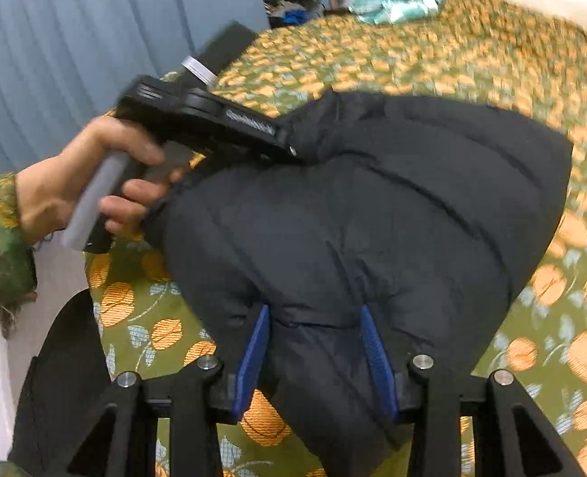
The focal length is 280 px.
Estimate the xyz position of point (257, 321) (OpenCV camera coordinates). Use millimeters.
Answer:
(-14, 32, 103)

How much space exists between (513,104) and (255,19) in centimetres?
179.7

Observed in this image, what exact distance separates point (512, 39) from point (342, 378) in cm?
133.4

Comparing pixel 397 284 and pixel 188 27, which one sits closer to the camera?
pixel 397 284

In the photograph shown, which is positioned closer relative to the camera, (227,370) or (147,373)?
(227,370)

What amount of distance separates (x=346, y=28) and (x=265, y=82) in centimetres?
66.4

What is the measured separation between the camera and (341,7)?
1604 millimetres

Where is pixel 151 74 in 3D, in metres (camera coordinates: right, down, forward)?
(-0.912, -1.013, 1.355)

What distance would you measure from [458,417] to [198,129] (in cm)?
18.4

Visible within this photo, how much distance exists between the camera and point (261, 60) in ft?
2.250

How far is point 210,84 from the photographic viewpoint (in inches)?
7.17

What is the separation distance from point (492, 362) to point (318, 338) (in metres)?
0.163

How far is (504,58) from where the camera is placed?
0.562 m

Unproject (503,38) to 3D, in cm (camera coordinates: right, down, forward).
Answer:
(82.7, -80.8, 64.8)

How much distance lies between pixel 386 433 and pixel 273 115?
0.455 meters

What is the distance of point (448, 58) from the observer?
544 mm

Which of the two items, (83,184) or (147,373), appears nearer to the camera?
(83,184)

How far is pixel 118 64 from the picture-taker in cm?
116.3

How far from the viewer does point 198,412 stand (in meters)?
0.057

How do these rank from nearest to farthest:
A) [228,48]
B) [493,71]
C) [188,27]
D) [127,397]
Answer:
[127,397] → [228,48] → [493,71] → [188,27]

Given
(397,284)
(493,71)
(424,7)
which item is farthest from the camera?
(424,7)

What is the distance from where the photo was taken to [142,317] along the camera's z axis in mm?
210

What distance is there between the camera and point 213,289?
0.464 feet
